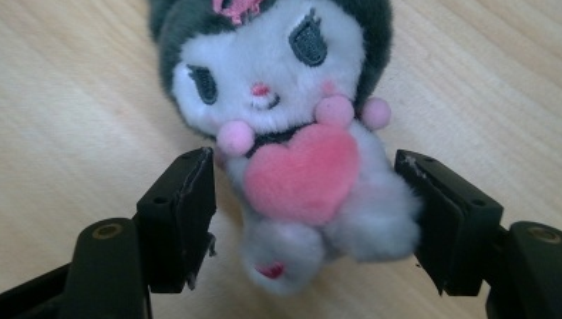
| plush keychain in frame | Yes. |
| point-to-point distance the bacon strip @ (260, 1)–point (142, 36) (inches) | Not in view. |
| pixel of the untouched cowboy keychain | Not in the image. |
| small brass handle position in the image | Not in the image. |
